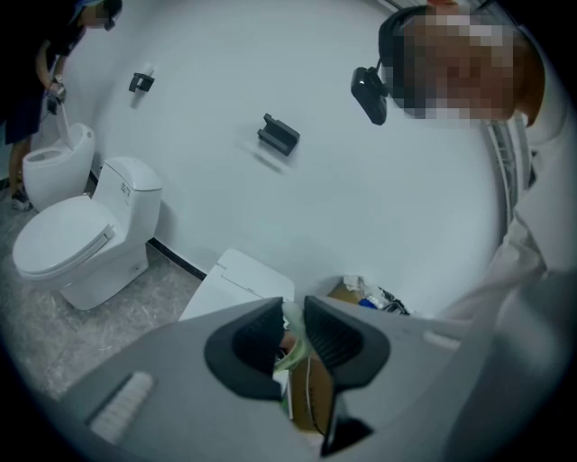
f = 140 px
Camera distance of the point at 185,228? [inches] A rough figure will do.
Its depth is about 29 in.

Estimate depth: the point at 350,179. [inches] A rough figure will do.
Estimated at 25 in.

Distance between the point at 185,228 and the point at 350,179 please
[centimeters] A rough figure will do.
103 cm or so.

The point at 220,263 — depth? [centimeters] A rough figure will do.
It's 55 cm away.

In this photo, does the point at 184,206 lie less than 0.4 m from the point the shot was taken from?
nope

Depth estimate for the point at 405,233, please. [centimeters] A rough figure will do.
Depth: 73 cm.

